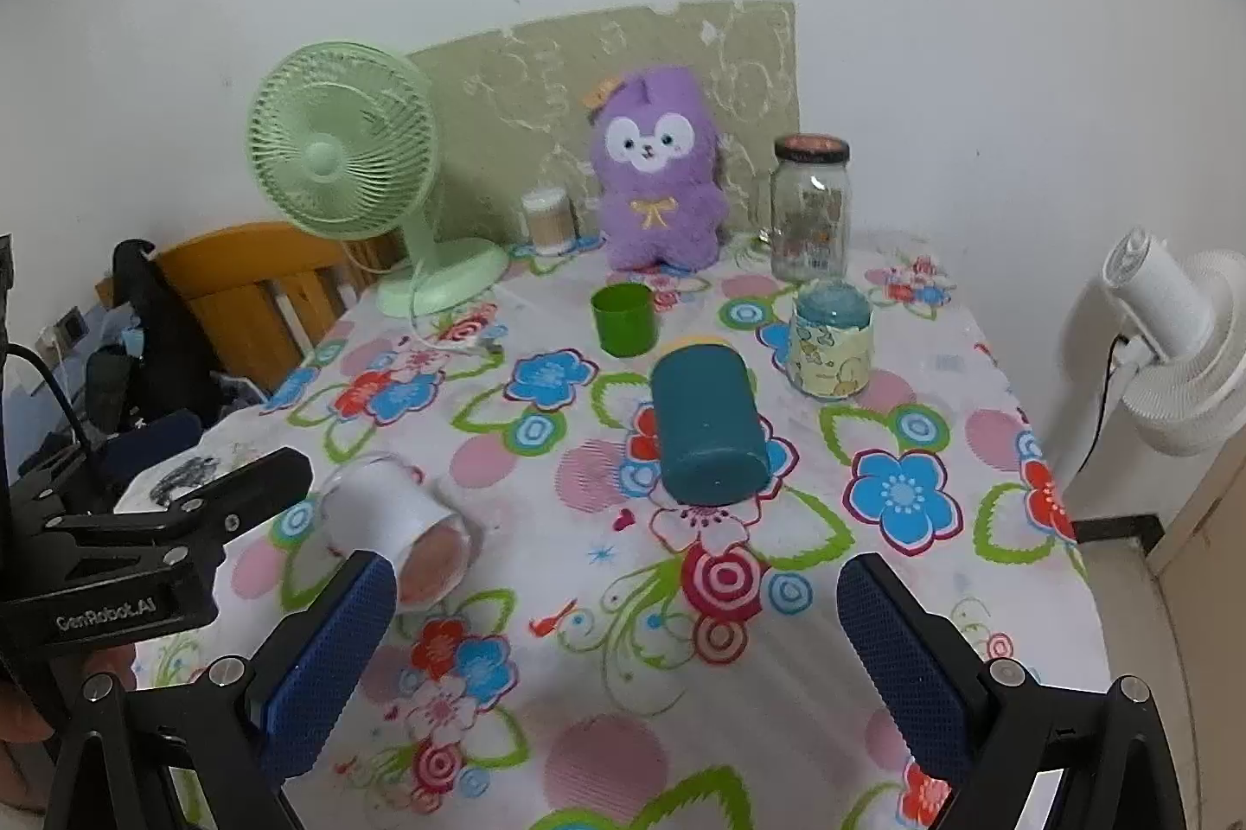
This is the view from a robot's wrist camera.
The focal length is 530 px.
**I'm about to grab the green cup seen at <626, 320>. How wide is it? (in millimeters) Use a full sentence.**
Width-wise, the green cup seen at <626, 320> comes in at 50 mm.

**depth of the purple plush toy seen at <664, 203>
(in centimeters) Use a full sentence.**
In camera coordinates, the purple plush toy seen at <664, 203> has a depth of 51.4 cm.

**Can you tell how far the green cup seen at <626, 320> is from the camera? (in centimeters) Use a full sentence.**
From the lens, the green cup seen at <626, 320> is about 42.7 cm away.

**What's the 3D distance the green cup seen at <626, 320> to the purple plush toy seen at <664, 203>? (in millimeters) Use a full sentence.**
The distance separating the green cup seen at <626, 320> and the purple plush toy seen at <664, 203> is roughly 167 mm.

